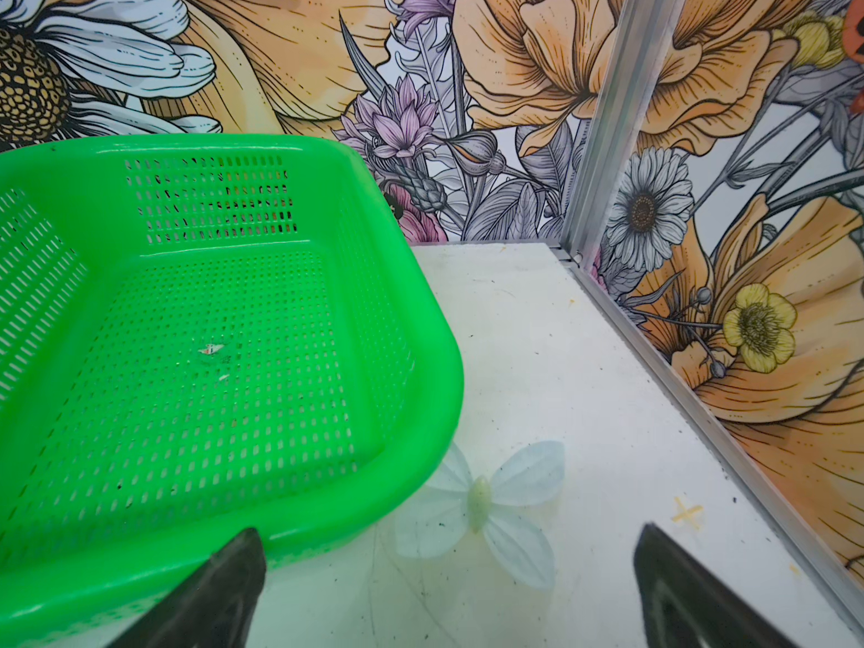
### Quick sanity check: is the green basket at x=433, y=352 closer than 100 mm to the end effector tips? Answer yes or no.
Yes

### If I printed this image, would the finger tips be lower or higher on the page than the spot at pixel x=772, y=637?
Higher

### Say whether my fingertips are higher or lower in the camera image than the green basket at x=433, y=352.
Lower

